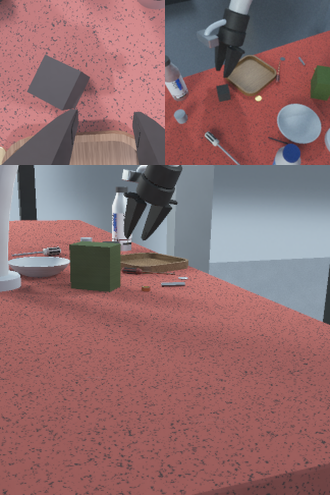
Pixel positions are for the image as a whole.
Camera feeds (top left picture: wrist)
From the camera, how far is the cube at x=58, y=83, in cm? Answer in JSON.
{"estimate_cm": 13.8}

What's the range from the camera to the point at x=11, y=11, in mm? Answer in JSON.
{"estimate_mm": 202}

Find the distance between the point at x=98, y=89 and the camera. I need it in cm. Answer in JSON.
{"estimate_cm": 16.5}

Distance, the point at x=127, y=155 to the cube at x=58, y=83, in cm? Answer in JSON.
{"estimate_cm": 9.3}

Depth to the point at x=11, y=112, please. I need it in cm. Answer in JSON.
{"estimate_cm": 18.8}

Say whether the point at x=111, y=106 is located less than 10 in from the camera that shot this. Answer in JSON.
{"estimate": true}

